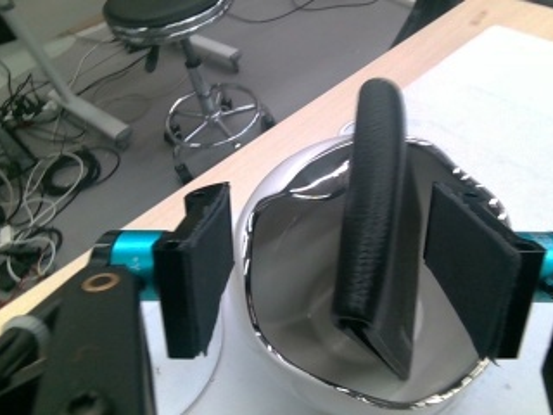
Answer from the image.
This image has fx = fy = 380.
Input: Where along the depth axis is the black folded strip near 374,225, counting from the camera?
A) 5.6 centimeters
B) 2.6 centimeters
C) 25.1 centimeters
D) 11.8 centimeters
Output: D)
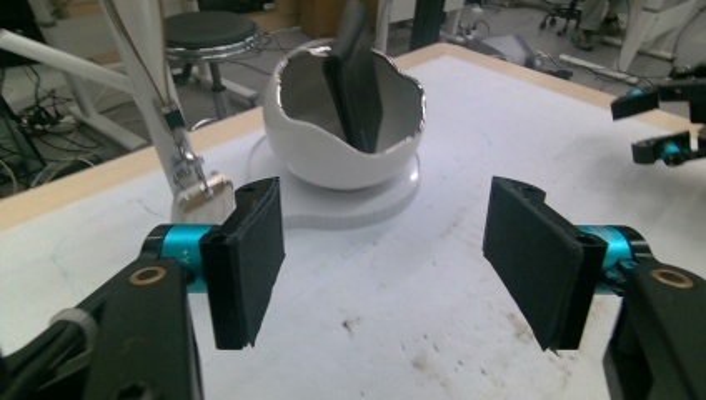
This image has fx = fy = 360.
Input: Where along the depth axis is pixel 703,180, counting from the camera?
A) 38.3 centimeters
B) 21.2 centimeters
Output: A)
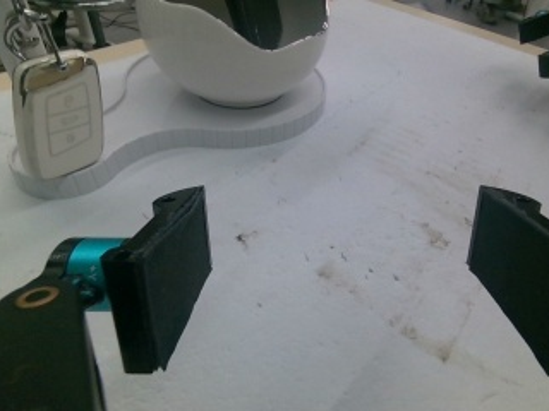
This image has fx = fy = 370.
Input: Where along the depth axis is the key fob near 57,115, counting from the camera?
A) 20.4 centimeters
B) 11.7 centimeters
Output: A)
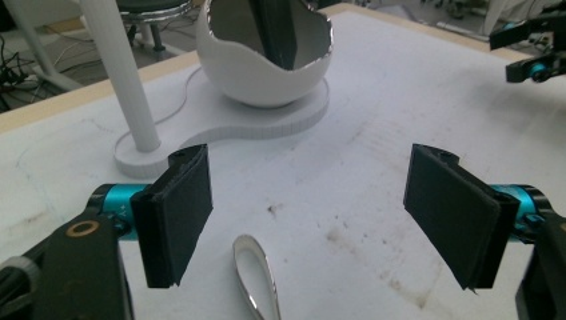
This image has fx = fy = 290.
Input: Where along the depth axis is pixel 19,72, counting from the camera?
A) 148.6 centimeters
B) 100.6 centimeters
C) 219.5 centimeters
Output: A)
